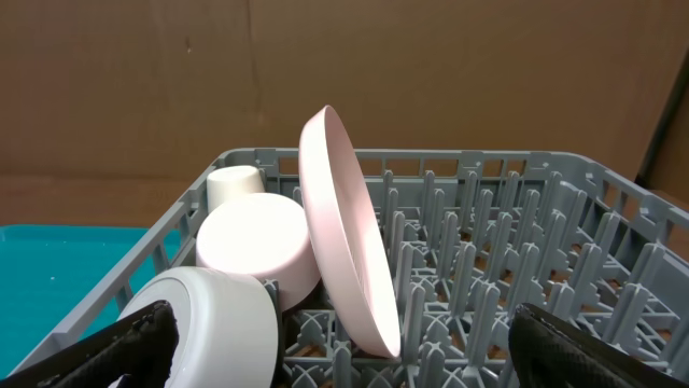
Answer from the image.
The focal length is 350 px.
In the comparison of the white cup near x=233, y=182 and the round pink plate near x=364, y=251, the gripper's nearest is the round pink plate.
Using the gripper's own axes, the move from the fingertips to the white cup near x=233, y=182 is 117 mm left, 73 mm down and 268 mm forward.
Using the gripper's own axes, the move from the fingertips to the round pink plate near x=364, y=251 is 20 mm right, 117 mm down and 207 mm forward.
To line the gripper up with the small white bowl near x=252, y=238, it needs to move 76 mm left.
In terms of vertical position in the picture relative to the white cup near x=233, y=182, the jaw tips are further down.
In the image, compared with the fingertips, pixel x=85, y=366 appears lower.
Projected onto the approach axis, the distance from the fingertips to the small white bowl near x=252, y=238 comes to 177 mm.
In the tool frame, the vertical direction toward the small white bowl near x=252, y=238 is down.
